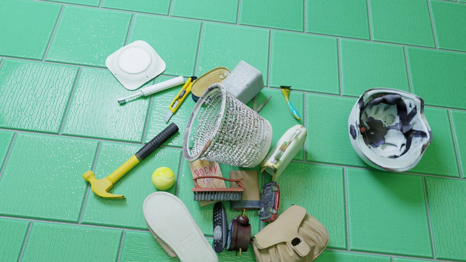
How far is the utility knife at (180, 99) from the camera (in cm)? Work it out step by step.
Edge pixels: (195, 76), (164, 121)
True span across the line of sight ≈ 17.6 cm
Span in pixels = √((195 - 164)² + (121 - 76)²) = 55 px
Focal length ≈ 330 px
Distance from the camera = focal length × true span / span in pixels = 330 × 17.6 / 55 = 105.6 cm
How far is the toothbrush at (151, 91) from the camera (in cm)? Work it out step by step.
Edge pixels: (117, 101), (183, 79)
True span across the line of sight ≈ 22.6 cm
Span in pixels = √((183 - 117)² + (101 - 79)²) = 70 px
Distance from the camera = focal length × true span / span in pixels = 330 × 22.6 / 70 = 106.5 cm
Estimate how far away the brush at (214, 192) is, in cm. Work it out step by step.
Edge pixels: (191, 188), (244, 188)
True span across the line of sight ≈ 14.5 cm
Span in pixels = 244 - 191 = 53 px
Distance from the camera = focal length × true span / span in pixels = 330 × 14.5 / 53 = 90.3 cm
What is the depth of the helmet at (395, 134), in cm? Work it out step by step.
Edge pixels: (348, 130), (431, 131)
True span across the line of sight ≈ 25.1 cm
Span in pixels = √((431 - 348)² + (131 - 130)²) = 83 px
Distance from the camera = focal length × true span / span in pixels = 330 × 25.1 / 83 = 99.8 cm
